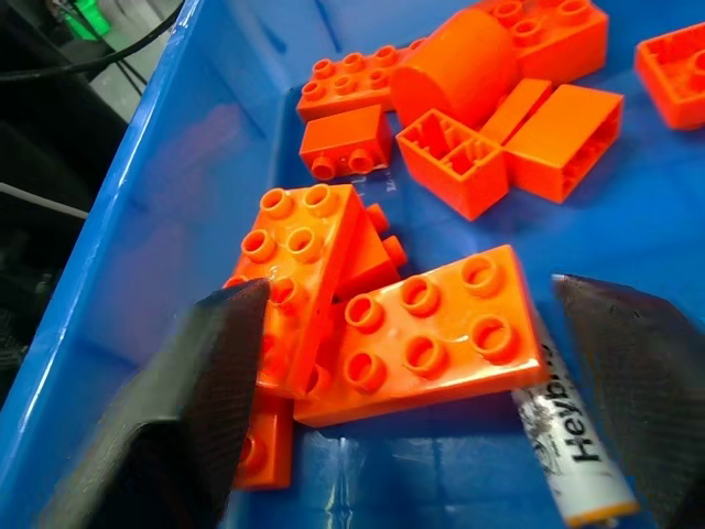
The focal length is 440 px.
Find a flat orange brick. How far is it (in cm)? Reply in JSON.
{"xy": [424, 330], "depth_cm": 10.4}
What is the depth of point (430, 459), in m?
0.105
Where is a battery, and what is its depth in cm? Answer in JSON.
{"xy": [567, 441], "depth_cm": 9.0}
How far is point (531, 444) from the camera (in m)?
0.097
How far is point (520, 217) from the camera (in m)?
0.133
